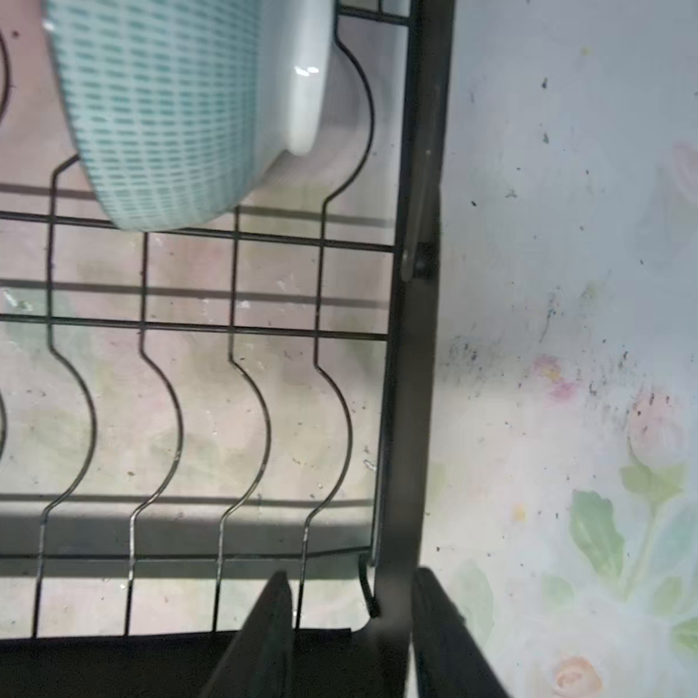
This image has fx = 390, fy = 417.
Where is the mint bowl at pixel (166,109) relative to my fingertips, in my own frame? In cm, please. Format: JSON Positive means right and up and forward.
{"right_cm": -4.3, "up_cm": 9.6, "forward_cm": 4.6}
